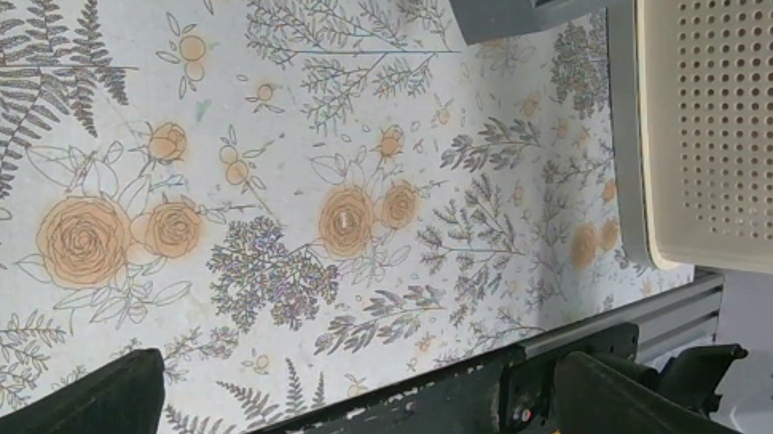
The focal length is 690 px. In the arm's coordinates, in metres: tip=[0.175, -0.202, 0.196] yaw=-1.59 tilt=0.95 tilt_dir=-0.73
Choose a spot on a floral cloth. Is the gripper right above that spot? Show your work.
Floral cloth: pixel (105, 118)
Where the gripper would land: (60, 251)
Error right in the image: about 0.022 m
Error up in the image: about 0.054 m
Image right, in the arm's axes = (cos(yaw), sin(yaw)) = (cos(-1.59), sin(-1.59)) = (-0.019, -1.000)
Image up, in the arm's axes = (-sin(yaw), cos(yaw)) = (1.000, -0.019)
Move = error right * image right + error up * image up = 0.022 * (-0.019, -1.000) + 0.054 * (1.000, -0.019) = (0.054, -0.023) m
Target = tip + move = (0.175, -0.202) + (0.054, -0.023) = (0.229, -0.225) m
Length of the move = sqrt(0.054^2 + (-0.023)^2) = 0.059 m
Lined up (within 0.02 m)? 0.059 >= 0.02, so no
